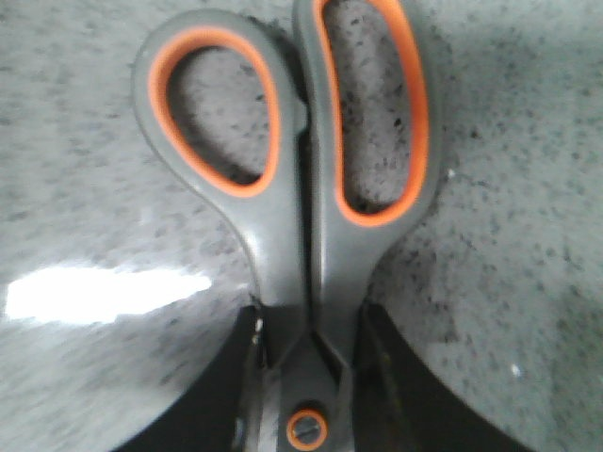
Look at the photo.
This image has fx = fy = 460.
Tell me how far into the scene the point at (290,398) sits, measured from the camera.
About 11.4 centimeters from the camera.
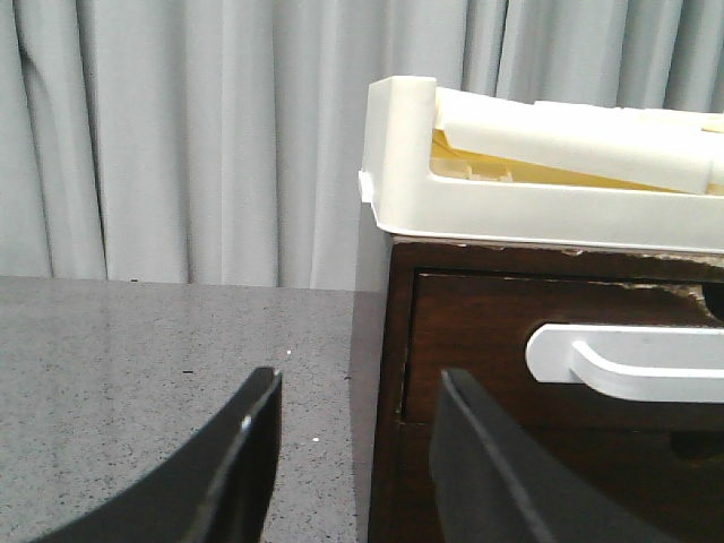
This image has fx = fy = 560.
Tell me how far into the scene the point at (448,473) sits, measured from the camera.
About 10.4 centimeters from the camera.
